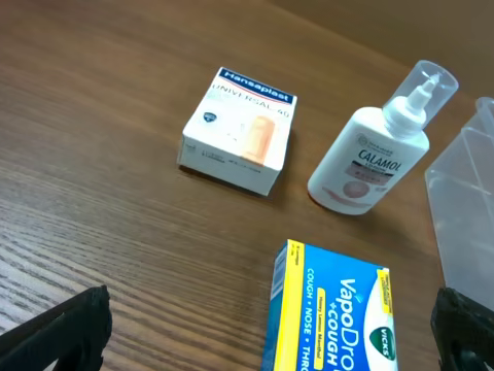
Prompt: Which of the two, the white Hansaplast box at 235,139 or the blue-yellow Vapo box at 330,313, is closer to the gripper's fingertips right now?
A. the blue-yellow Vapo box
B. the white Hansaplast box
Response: A.

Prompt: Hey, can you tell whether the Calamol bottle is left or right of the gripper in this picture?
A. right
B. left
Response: A.

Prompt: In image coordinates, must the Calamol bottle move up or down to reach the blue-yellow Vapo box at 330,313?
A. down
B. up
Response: A.

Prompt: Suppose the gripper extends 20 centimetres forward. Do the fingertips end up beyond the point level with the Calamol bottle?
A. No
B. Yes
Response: B.

